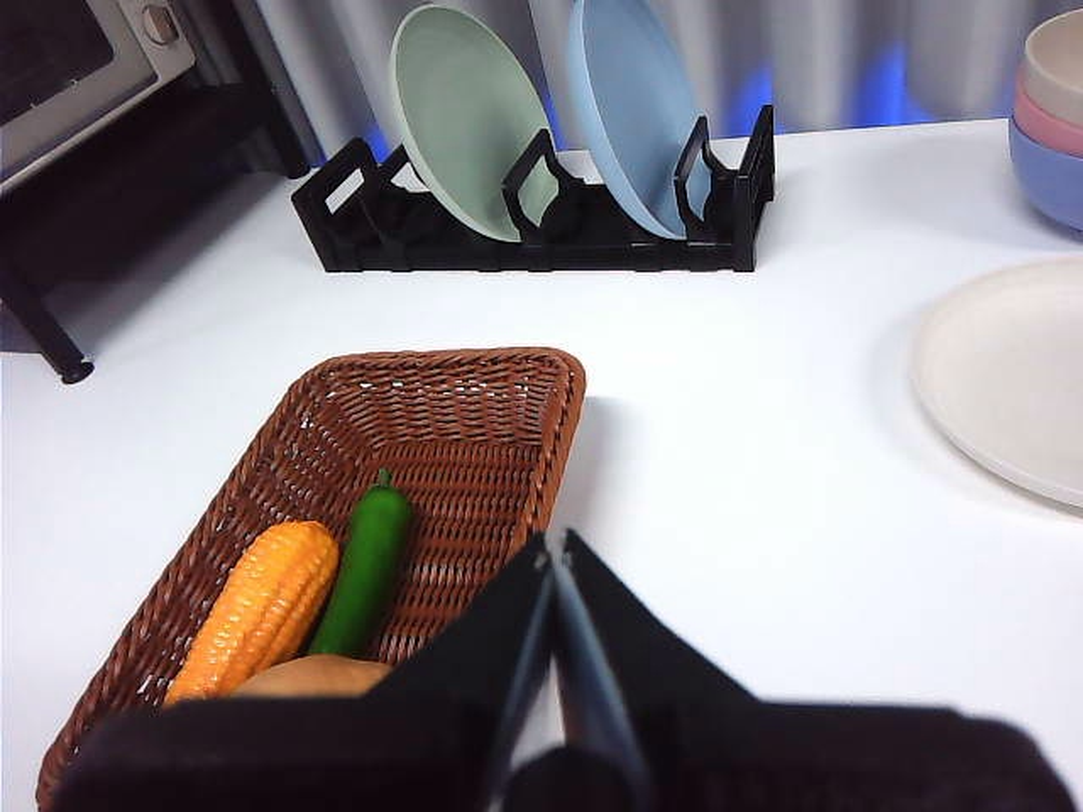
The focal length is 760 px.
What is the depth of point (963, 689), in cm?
33.2
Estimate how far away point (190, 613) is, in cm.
38.9
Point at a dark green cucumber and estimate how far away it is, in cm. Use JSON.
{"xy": [362, 567], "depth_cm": 39.1}
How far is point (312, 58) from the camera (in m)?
0.842
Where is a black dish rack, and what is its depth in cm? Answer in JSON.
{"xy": [572, 246], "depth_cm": 63.7}
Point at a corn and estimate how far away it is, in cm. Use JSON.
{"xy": [258, 609], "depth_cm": 36.0}
